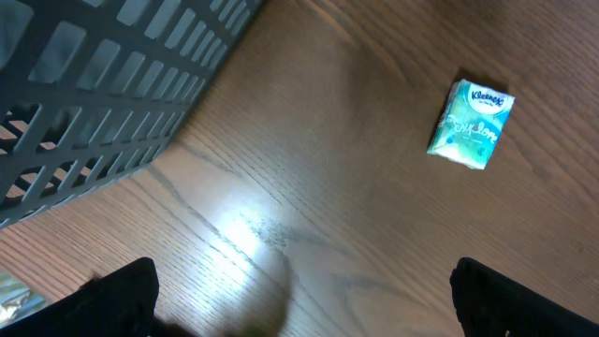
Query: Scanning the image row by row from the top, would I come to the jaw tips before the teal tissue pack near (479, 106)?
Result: No.
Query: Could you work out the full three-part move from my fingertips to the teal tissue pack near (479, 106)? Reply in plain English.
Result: Head 16.5 cm right, 0.2 cm up and 20.7 cm forward.
